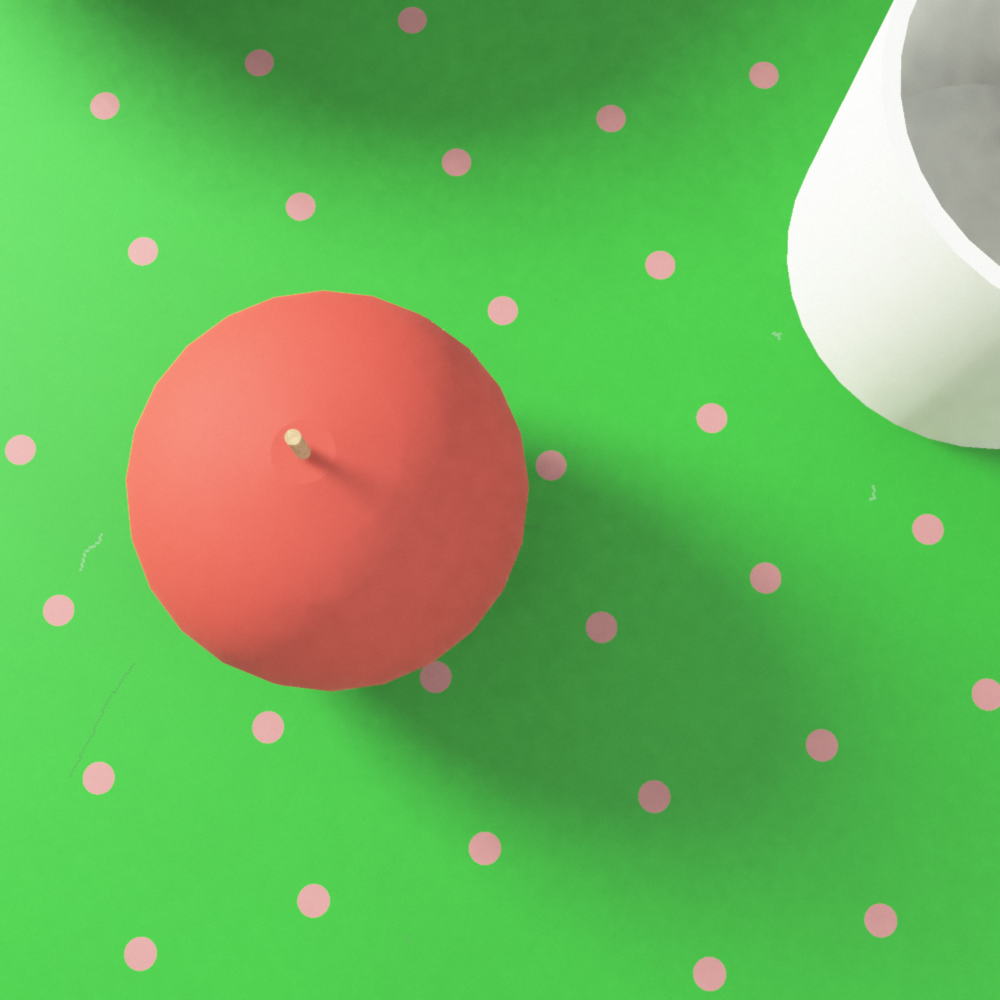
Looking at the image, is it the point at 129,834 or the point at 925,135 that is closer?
the point at 129,834

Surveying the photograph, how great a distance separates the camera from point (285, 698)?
0.897 ft

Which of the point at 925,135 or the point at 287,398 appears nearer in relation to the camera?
the point at 287,398

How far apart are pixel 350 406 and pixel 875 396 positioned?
0.380ft

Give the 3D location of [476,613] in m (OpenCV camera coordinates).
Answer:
(-0.004, 0.020, 0.237)

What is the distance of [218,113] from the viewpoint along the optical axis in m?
0.297

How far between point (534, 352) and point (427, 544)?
79 millimetres

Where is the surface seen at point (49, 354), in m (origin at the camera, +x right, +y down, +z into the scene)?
(-0.095, -0.031, 0.287)

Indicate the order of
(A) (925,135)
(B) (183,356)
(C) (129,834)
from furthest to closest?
(A) (925,135) → (C) (129,834) → (B) (183,356)

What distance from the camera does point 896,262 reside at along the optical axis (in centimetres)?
22.9

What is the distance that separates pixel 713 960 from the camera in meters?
0.263

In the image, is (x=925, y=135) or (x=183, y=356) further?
(x=925, y=135)

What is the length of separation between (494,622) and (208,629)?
68 mm

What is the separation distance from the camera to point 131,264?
29.1 centimetres

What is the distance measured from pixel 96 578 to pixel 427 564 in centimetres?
9.2

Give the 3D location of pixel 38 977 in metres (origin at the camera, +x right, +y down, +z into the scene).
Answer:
(-0.090, 0.093, 0.264)

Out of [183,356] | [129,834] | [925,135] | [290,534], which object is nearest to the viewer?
[290,534]

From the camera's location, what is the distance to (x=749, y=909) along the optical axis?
10.44 inches

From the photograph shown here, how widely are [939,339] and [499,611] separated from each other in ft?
0.328

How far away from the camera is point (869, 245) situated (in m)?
0.236

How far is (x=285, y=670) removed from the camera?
229mm

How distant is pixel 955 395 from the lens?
25.4cm

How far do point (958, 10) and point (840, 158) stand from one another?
0.043 meters
